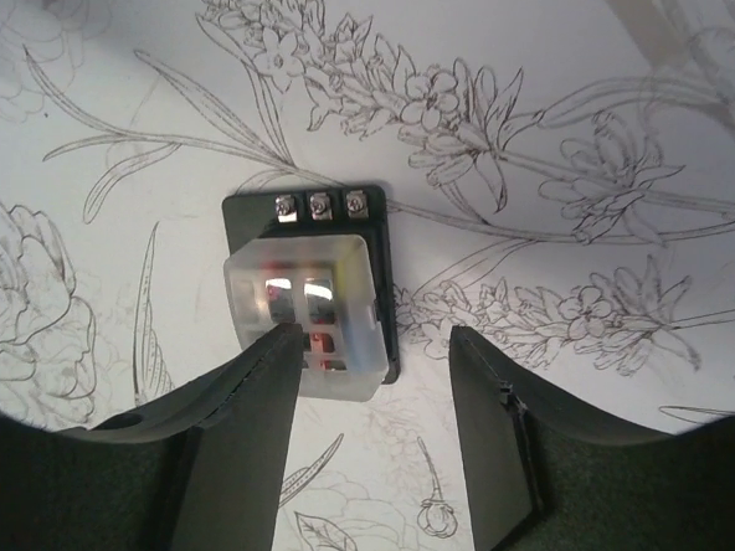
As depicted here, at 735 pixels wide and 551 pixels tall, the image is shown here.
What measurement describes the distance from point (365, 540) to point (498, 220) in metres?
0.17

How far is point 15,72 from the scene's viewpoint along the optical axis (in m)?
0.22

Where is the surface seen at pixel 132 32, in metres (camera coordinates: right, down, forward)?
(-0.098, -0.101, 0.204)

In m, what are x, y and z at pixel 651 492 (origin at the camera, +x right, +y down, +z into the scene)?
(0.026, 0.020, 0.044)

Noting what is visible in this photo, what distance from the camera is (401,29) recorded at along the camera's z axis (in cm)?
17.7

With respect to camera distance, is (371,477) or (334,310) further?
(371,477)

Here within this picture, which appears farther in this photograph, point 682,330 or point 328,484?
point 328,484

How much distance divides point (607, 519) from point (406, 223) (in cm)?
15.2

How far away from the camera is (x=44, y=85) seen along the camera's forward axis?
0.22 m

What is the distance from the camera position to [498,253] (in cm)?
19.0

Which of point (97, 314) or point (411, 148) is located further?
point (97, 314)

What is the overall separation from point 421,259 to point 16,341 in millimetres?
229

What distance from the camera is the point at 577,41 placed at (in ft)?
0.54

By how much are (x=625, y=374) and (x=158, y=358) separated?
0.21 m

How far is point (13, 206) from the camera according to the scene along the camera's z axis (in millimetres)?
244

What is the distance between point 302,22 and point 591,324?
161 millimetres

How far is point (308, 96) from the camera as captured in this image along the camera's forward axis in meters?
0.19

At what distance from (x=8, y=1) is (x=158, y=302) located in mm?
144

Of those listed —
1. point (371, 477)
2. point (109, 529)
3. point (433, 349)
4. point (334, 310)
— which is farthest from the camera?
point (371, 477)

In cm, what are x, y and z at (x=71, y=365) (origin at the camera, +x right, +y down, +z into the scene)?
(-15.9, 4.8, 26.4)

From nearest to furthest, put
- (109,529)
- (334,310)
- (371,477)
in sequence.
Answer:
(109,529) → (334,310) → (371,477)

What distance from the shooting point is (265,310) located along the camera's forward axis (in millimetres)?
183

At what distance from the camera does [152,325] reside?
0.24 m
